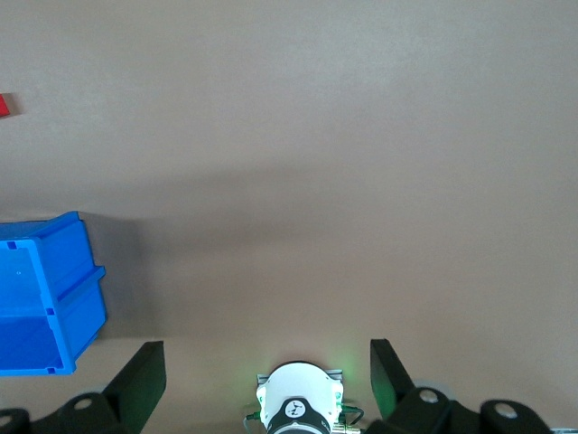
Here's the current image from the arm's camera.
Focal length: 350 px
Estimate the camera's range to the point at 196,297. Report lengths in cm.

71.1

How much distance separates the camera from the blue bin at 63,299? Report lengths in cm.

58.3

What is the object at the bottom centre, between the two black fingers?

A white, rounded device with a black logo

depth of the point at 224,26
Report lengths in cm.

55.4

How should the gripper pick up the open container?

Grip it by one of its rims or side walls, gently enough not to bend it.

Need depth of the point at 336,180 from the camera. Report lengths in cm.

62.2

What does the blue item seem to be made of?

Hard plastic

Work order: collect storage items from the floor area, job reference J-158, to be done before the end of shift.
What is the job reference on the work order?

The job reference is J-158.

